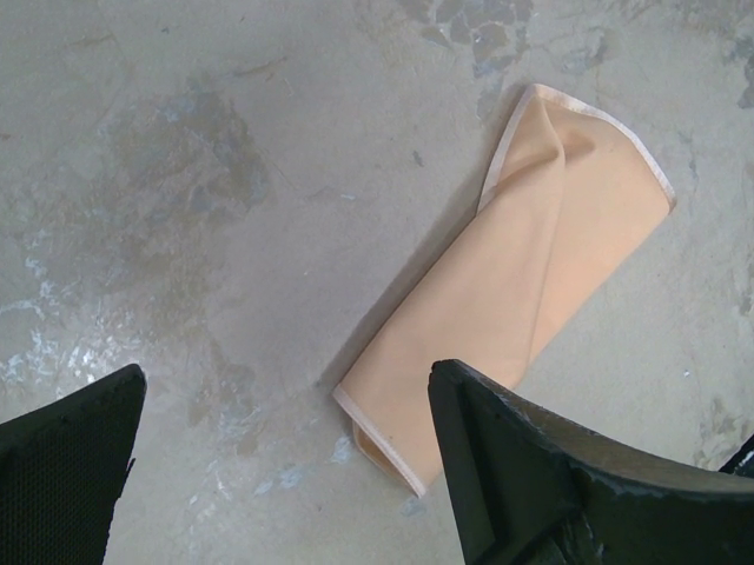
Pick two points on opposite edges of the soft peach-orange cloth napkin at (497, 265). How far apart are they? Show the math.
Real span: about 25.5 cm
Edges: (354, 428), (621, 124)
Span in pixels = sqrt((621 - 354)^2 + (428 - 124)^2) = 405 px
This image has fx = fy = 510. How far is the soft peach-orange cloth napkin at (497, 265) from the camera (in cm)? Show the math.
Distance = focal length * real span / span in pixels = 510 * 25.5 / 405 = 32.1 cm
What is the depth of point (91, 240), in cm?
27.4
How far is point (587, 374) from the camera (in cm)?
37.6
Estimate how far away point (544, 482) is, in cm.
8.8
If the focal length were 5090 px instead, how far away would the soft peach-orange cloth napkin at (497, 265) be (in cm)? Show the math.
Distance = focal length * real span / span in pixels = 5090 * 25.5 / 405 = 320.5 cm
